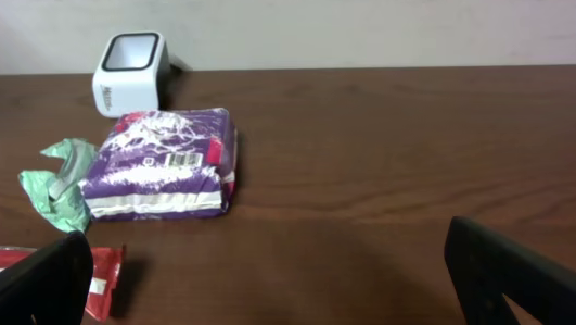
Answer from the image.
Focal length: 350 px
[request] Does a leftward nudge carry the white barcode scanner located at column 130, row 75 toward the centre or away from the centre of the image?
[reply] away from the centre
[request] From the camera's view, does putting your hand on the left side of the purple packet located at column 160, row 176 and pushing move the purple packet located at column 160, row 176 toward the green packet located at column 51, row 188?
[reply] no
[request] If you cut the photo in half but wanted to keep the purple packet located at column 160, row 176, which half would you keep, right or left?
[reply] left
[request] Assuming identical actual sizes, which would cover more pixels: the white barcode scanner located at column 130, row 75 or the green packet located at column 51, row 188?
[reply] the green packet
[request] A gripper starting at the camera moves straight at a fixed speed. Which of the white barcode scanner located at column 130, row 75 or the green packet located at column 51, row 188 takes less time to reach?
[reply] the green packet
